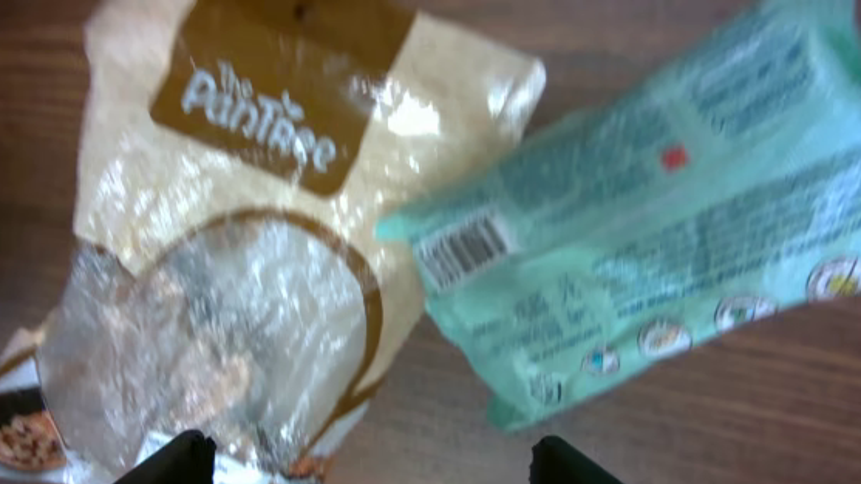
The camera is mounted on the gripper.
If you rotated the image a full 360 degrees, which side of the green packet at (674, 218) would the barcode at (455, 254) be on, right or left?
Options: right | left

left

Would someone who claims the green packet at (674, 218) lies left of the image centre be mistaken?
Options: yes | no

yes

